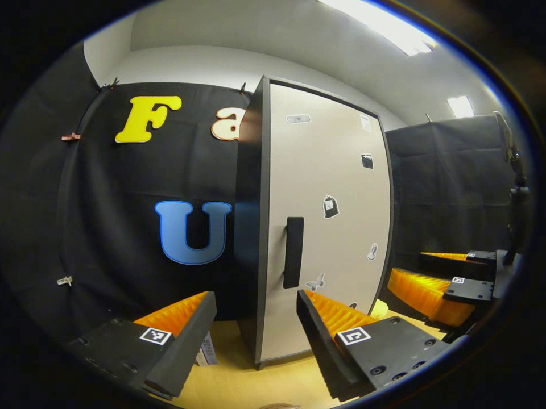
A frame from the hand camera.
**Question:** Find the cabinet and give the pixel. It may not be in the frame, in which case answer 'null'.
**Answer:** x=314, y=221

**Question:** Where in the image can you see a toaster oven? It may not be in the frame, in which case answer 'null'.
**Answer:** null

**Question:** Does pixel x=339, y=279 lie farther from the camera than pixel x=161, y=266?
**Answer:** No.

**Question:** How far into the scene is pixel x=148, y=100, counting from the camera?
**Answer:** 60.0 cm.

